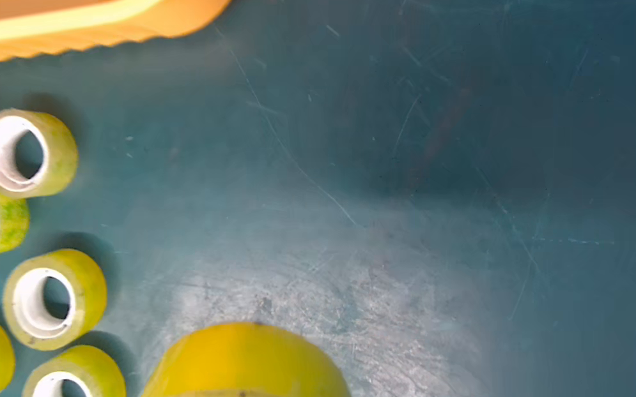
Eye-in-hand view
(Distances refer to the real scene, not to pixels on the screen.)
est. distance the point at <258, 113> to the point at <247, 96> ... 1 cm
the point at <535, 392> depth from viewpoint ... 20 cm
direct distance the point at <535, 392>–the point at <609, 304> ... 5 cm
